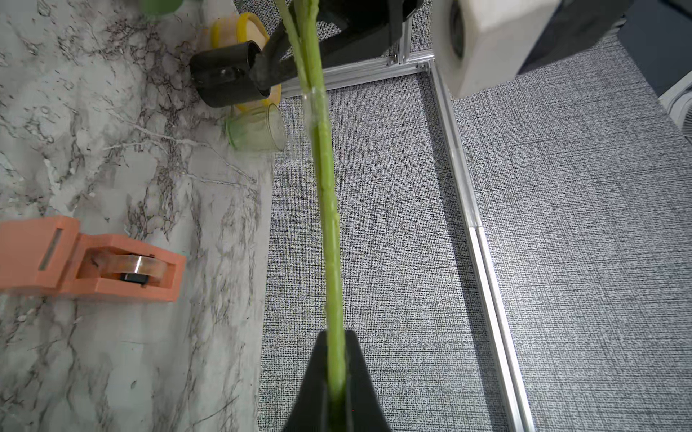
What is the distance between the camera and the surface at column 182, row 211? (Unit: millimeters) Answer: 344 millimeters.
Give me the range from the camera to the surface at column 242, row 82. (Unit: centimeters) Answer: 38.3 centimeters.
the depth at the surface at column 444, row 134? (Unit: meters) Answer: 0.619 meters.
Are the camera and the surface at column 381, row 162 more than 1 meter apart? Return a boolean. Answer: False
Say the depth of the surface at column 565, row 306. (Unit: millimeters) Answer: 458 millimeters.
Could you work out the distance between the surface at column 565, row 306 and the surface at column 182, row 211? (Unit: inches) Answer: 27.0 inches.
